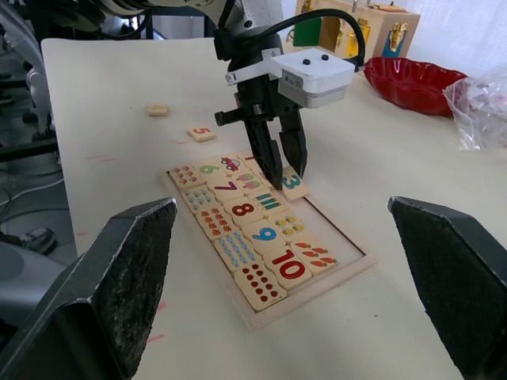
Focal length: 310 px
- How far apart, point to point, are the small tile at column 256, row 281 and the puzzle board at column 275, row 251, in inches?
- 1.3 in
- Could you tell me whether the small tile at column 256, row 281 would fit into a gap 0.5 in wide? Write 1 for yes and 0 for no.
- 0
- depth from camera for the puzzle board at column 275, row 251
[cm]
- 25.8 cm
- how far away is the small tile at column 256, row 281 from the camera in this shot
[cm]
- 23.4 cm
